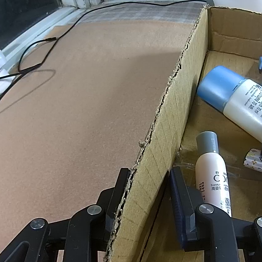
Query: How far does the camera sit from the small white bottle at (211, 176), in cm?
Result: 10.3 centimetres.
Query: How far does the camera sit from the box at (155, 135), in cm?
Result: 8.9 centimetres.
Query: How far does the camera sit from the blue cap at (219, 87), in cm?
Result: 13.8 centimetres.
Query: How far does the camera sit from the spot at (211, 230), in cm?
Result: 6.2 centimetres.
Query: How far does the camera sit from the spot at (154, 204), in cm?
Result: 10.2 centimetres.
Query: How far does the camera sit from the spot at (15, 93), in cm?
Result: 25.1 centimetres.
